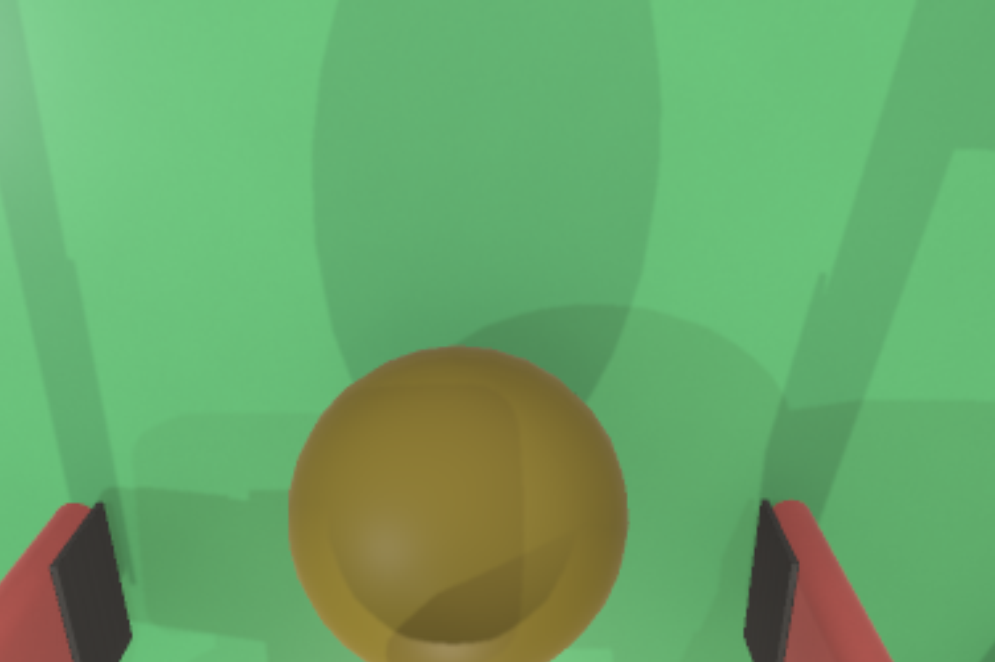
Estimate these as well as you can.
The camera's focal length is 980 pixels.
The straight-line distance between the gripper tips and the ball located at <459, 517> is 1.7 in.
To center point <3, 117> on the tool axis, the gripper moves 2.0 in to the left and 2.4 in up.
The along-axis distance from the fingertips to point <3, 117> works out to 0.2 in.
